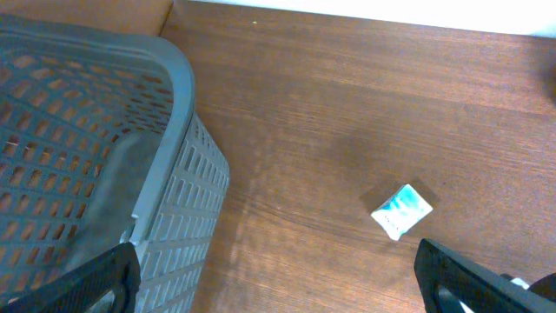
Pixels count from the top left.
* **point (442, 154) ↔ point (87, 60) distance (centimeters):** 51.7
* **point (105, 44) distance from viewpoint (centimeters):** 27.2
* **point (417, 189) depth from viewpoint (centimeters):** 45.5
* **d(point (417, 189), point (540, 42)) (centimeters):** 34.9
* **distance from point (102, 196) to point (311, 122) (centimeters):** 40.7
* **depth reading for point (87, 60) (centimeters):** 30.6
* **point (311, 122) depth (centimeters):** 51.4
